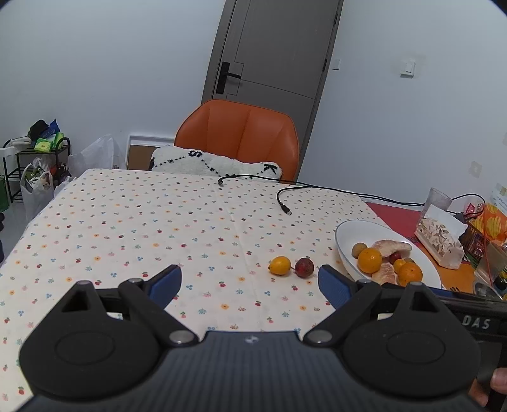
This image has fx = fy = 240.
For the small yellow fruit @ column 279, row 265, is its width over 4.5 centimetres? True or false?
Answer: false
Measure the width of the dark red fruit @ column 304, row 267 from the image.
Answer: approx. 2.7 centimetres
How much distance lies between the dark red fruit @ column 304, row 267 and the tissue box @ column 441, row 243, point to point?
Answer: approx. 38.7 centimetres
Depth reading at the white plate @ column 348, row 231?
Answer: approx. 38.1 centimetres
Estimate the distance that separates the white plate @ column 348, row 231 and the orange chair @ column 241, row 139.
Answer: approx. 66.2 centimetres
